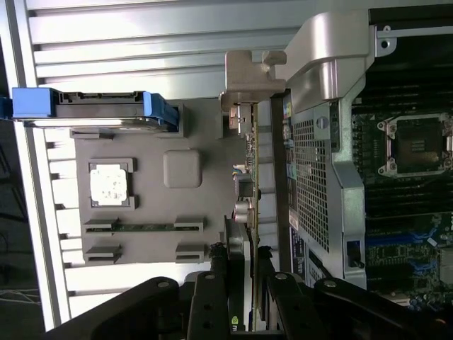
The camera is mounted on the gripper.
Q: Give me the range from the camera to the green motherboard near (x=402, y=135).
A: ~340 mm
